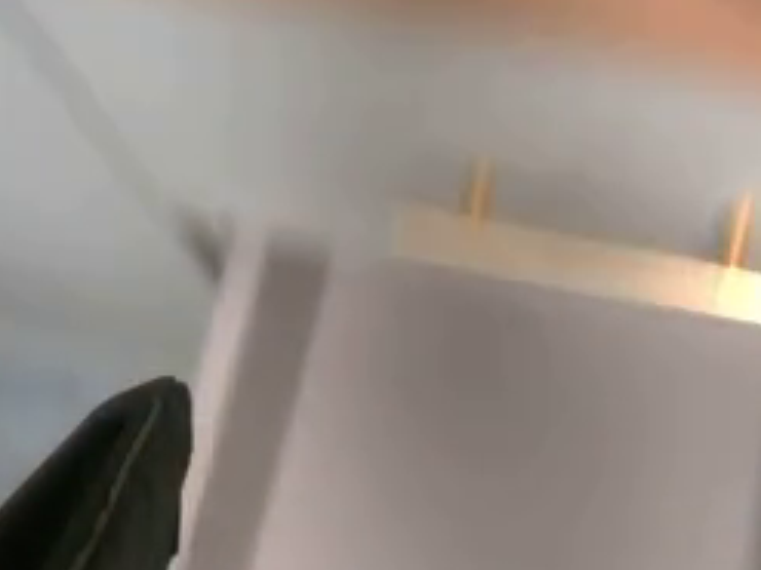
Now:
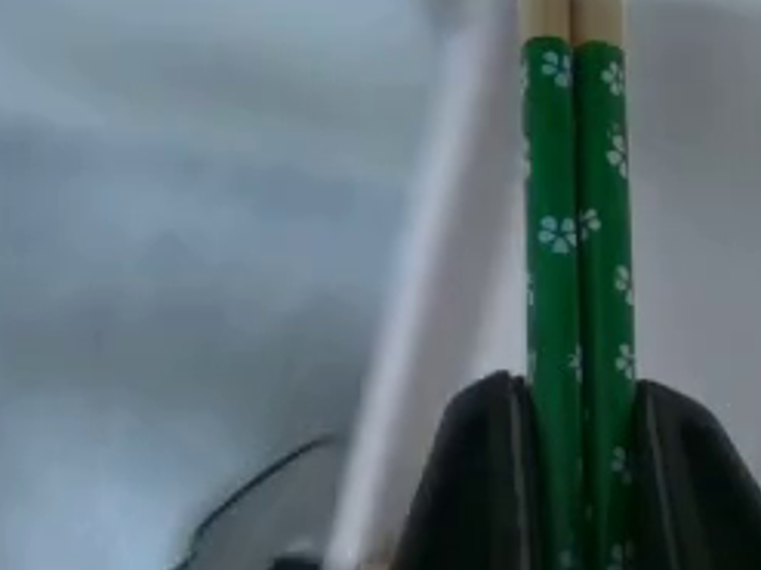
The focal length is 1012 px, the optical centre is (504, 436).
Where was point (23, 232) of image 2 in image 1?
out of view
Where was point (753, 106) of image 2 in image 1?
[542, 354]
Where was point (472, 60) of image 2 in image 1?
[241, 310]
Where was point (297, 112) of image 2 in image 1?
[30, 309]
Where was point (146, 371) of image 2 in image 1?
out of view
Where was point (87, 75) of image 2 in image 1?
out of view
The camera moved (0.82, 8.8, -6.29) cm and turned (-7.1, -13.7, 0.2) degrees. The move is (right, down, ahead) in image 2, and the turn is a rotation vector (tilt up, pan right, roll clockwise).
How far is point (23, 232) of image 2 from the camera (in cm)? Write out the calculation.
Same point in image 1: out of view, so can't triangulate
Depth ~ 125.0 cm
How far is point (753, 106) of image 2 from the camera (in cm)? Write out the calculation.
Same point in image 1: (542, 354)
Lens distortion: small
Corrected for the turn = (542, 354) rotated by (7.1, 13.7, -0.2) degrees = (794, 219)
Disparity in y = 219 - 106 = 113 px
Pixels from centre = 219 - 436 = -217 px
Depth = (focal length * move down - pixels from centre * move ahead) / disparity = (1012 * 8.8 - (-217) * (-6.29)) / 113 = (8905.6 - 1364.93) / 113 = 7540.67 / 113 = 66.7 cm
